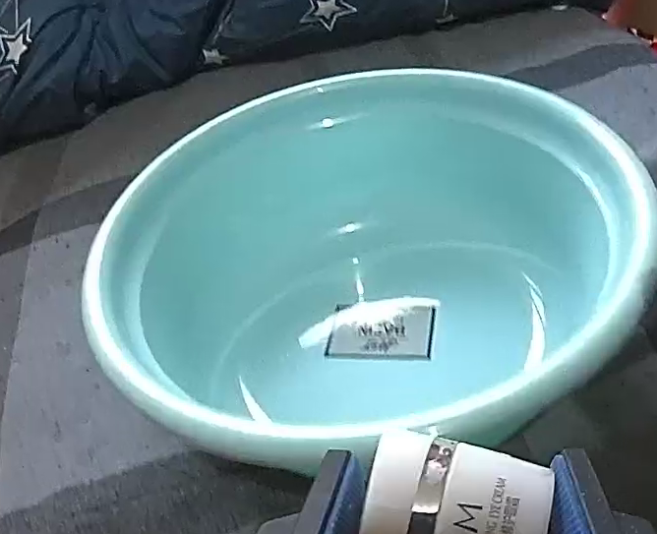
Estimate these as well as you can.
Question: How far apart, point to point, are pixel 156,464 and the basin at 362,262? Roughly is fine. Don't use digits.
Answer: one hundred seventy-five millimetres

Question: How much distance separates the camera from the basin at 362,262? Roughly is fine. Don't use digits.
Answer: three hundred eighty-one millimetres

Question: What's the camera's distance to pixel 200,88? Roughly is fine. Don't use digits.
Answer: six hundred twenty-six millimetres

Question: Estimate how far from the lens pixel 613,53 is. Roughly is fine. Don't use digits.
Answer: five hundred thirty-three millimetres

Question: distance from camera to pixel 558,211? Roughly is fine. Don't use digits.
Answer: three hundred fifteen millimetres

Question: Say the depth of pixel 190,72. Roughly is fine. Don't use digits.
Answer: six hundred forty-four millimetres

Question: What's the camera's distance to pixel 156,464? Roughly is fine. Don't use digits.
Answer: two hundred ninety-four millimetres

